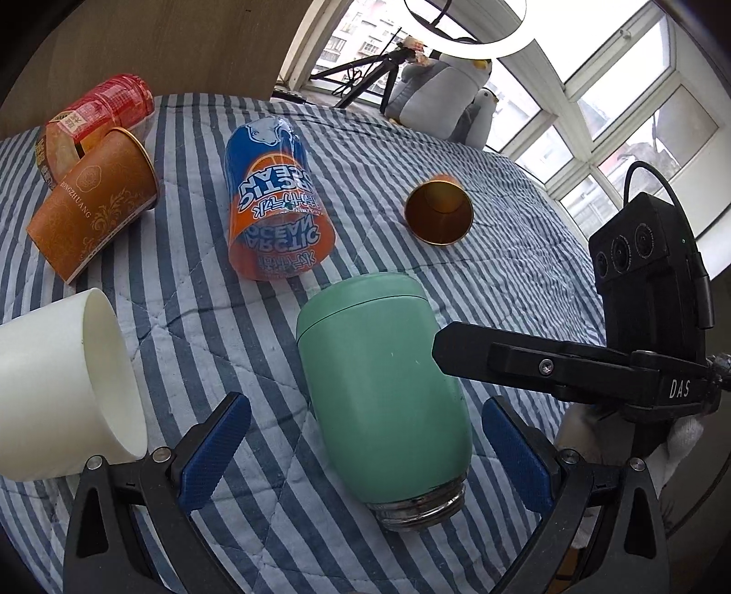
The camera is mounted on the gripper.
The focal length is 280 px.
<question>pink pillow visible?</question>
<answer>No.</answer>
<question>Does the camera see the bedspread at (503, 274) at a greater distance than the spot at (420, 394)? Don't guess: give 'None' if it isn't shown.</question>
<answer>Yes.</answer>
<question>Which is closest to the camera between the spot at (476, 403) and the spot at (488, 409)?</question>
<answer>Closer: the spot at (488, 409)</answer>
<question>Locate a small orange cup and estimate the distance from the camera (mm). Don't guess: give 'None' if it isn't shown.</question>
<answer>(439, 210), 365 mm</answer>
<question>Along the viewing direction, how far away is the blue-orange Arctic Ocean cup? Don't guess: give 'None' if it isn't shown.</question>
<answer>Looks like 156 mm.</answer>
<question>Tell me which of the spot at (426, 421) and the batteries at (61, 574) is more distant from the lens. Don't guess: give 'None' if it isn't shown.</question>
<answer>None</answer>
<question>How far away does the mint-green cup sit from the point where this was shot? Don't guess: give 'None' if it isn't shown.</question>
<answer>About 132 mm.</answer>
